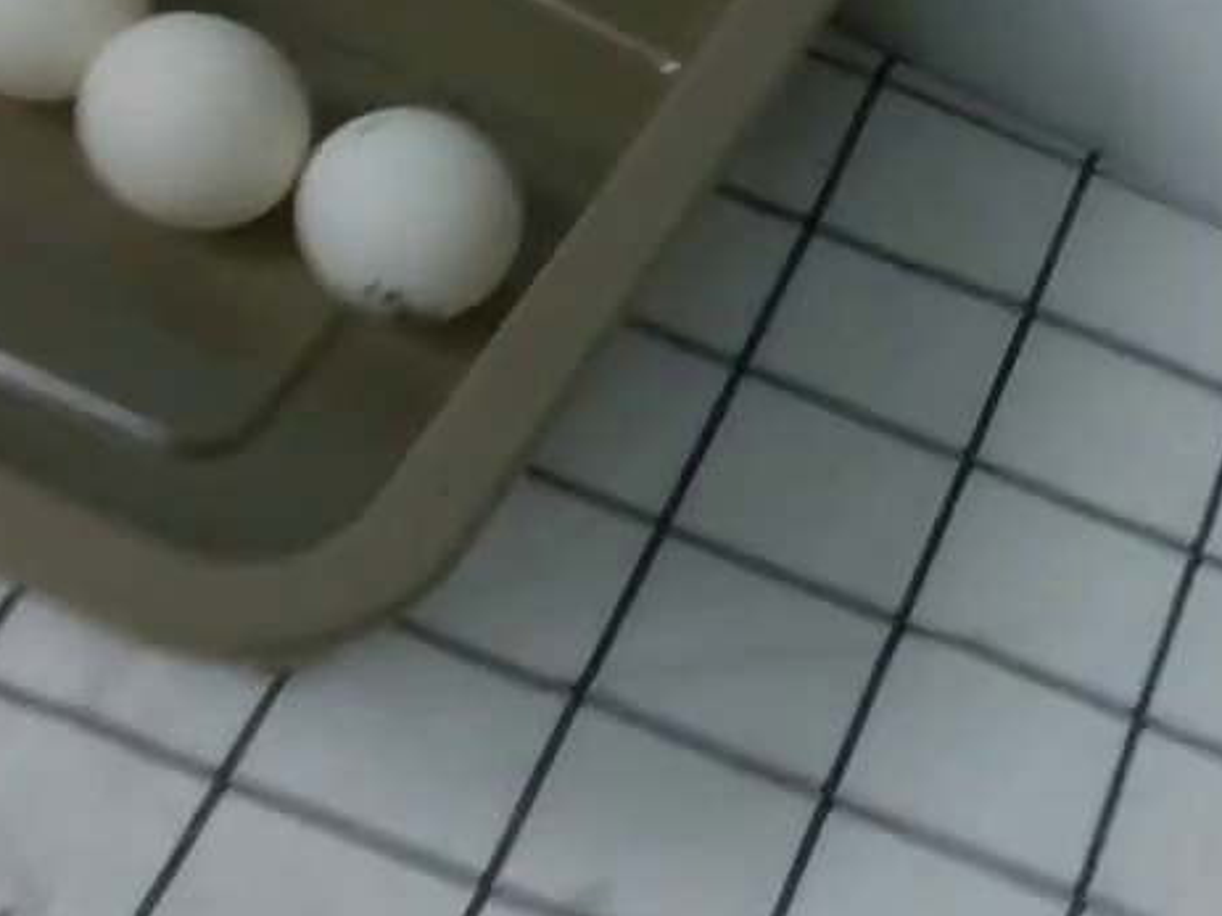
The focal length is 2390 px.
How far should the jaws open to grab the ball located at <196, 98>, in centimeters? Number only. 4.0
